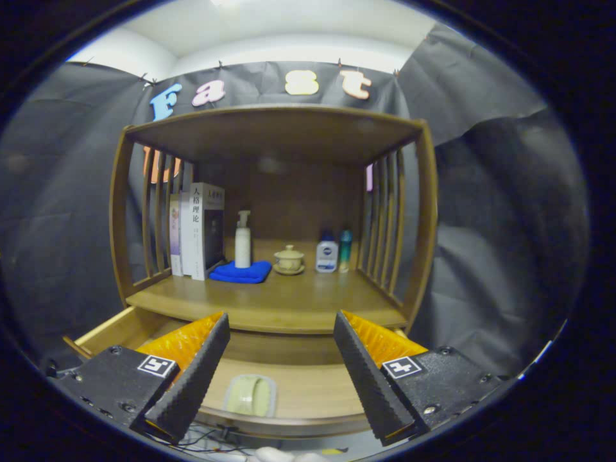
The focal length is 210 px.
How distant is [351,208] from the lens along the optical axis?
24.58 inches

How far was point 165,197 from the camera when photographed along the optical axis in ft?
1.404

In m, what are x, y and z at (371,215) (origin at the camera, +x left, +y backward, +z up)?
(-0.170, -0.537, 0.048)

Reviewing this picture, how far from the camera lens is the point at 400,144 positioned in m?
0.359

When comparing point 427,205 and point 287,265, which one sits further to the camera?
point 287,265

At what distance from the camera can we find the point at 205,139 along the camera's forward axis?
1.181 feet

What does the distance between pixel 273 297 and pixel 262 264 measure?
205 mm

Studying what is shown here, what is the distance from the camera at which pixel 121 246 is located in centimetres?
26.7

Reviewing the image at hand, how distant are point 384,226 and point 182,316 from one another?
46.7 cm

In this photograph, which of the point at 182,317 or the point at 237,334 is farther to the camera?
the point at 237,334

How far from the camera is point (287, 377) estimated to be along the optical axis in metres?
0.265

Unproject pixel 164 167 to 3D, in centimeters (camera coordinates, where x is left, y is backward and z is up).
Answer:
(34.6, -39.4, 18.2)

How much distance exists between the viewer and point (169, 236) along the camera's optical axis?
1.441 feet

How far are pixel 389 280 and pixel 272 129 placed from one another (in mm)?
412

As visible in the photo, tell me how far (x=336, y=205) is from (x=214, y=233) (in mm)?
368

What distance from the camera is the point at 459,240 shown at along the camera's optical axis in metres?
0.716

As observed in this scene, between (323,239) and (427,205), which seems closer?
(427,205)
